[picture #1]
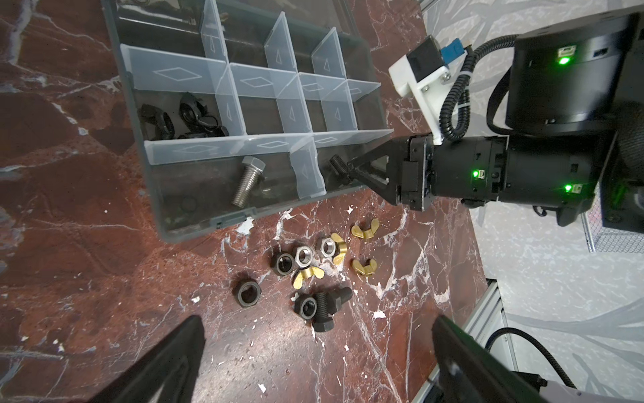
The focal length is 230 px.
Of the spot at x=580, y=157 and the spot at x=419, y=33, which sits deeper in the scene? The spot at x=419, y=33.
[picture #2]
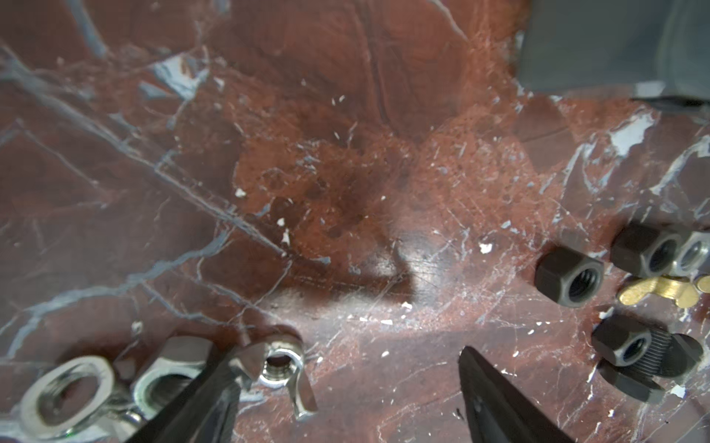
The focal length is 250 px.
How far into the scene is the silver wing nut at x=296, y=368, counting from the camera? Approx. 10.4 centimetres.
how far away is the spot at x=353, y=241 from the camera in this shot Approx. 9.5 centimetres.
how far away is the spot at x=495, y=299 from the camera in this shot Approx. 12.2 centimetres.
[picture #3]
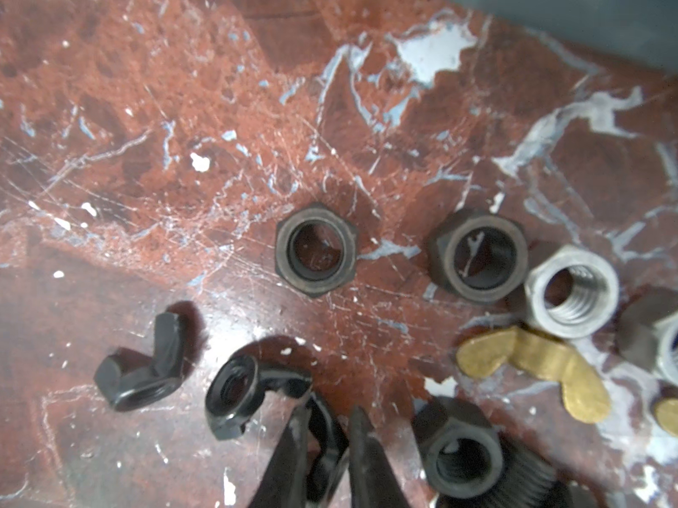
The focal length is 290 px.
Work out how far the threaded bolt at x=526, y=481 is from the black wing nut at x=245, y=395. Approx. 8.7 centimetres.
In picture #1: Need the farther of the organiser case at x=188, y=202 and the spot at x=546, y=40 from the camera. The organiser case at x=188, y=202.
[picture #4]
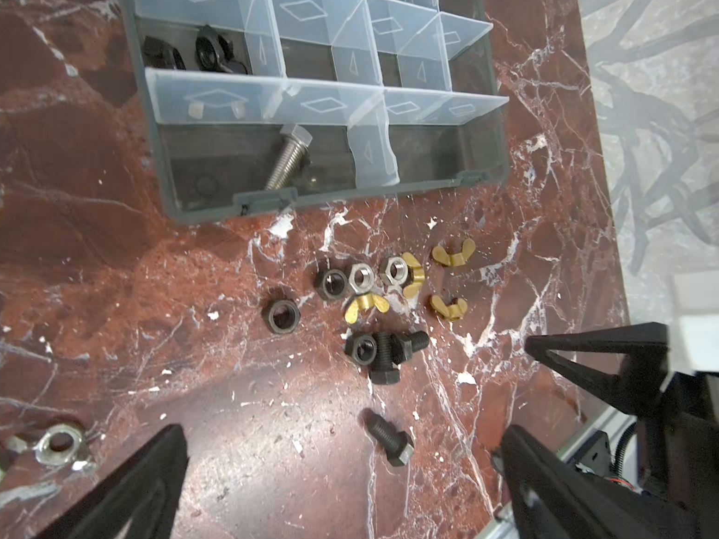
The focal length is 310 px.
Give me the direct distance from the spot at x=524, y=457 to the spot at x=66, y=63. Approx. 28.3 centimetres.
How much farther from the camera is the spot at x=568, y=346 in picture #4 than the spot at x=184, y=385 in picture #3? 12.3 centimetres.
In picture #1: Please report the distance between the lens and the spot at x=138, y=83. Approx. 19.3 centimetres.
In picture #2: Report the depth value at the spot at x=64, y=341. Approx. 8.3 centimetres.
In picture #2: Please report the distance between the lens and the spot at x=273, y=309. Approx. 9.6 centimetres.
